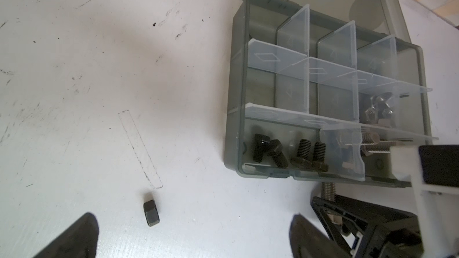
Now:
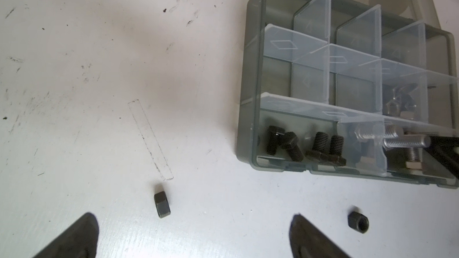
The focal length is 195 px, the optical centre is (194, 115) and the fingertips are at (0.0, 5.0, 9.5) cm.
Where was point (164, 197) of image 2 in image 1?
[153, 206]
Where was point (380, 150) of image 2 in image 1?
[359, 156]
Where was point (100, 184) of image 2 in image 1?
[90, 194]
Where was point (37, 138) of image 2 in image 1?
[26, 149]
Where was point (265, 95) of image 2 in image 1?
[249, 105]
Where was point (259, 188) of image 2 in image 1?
[246, 194]
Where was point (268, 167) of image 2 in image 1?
[254, 173]
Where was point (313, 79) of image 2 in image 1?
[296, 89]
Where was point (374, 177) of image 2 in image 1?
[354, 182]
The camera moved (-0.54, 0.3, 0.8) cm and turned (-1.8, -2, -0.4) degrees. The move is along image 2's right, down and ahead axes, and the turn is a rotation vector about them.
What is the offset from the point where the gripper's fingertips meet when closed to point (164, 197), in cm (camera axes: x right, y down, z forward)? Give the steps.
Match in image 1: (153, 206)
Lens distortion: small
With the camera's turn undone = (153, 206) rotated by (1.8, 2, 0.4) degrees = (160, 198)
Disparity in x = 160 - 164 = -4 px, too small to triangulate
Estimated depth ≈ 19.5 cm
Right of the camera ≈ -3.0 cm
Down from the camera ≈ 7.7 cm
From the fingertips = (right, down, depth) - fingertips = (-3.0, 7.7, 19.5) - (0.0, 5.0, 9.5) = (-3.0, 2.7, 10.0) cm
Between the fingers? no
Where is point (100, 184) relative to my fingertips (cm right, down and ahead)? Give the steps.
Match in image 1: (90, 194)
Lens distortion: small
With the camera's turn undone = (90, 194) rotated by (1.8, 2, 0.4) degrees = (99, 185)
Disparity in x = 99 - 100 = -1 px, too small to triangulate
Estimated depth ≈ 19.6 cm
Right of the camera ≈ -9.4 cm
Down from the camera ≈ 6.5 cm
From the fingertips = (right, down, depth) - fingertips = (-9.4, 6.5, 19.6) - (0.0, 5.0, 9.5) = (-9.4, 1.5, 10.1) cm
Between the fingers? no
